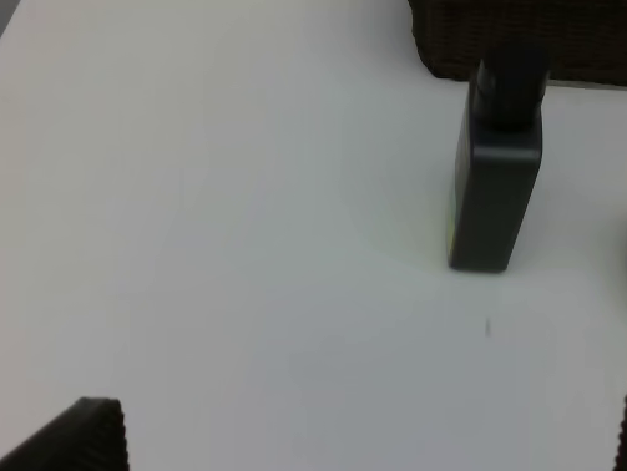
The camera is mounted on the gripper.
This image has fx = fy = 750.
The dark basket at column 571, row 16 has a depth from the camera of 455 mm.
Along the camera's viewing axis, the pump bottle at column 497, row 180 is 354 mm out.
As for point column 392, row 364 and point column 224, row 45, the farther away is point column 224, row 45.
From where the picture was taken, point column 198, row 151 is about 484 mm away.
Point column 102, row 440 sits 113 mm from the camera.
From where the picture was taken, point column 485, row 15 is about 460 mm away.
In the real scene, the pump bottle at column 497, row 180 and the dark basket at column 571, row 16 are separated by 163 mm, point to point.
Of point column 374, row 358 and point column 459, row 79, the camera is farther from point column 459, row 79.
